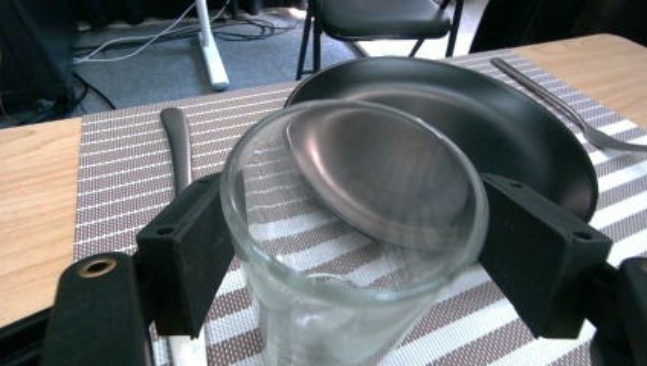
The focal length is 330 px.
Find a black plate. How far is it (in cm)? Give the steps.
Position in the image: (519, 145)
Opposite edges: (330, 68), (594, 171)
Apparent span = √((594 − 330)² + (171 − 68)²) = 283 px
Actual span ≈ 20.3 cm
Depth = focal length × actual span / apparent span = 330 × 20.3 / 283 = 23.7 cm
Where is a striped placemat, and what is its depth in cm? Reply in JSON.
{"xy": [470, 331], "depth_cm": 16.6}
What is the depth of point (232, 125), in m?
0.263
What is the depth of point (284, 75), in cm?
147.1
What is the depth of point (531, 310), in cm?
7.7
